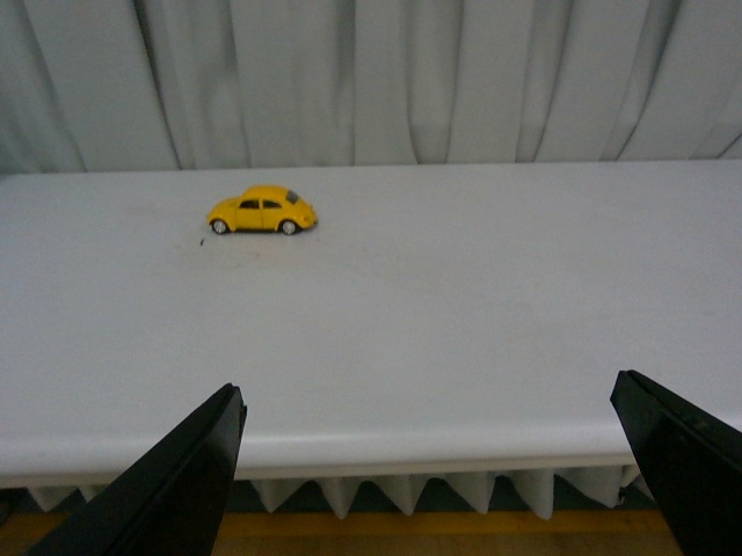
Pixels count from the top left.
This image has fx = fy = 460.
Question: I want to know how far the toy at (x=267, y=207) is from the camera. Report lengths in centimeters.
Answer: Somewhere near 51.0 cm.

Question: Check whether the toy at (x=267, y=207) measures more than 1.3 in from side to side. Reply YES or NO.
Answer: YES

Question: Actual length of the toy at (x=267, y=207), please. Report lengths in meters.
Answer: I'd put the toy at (x=267, y=207) at 0.110 m.

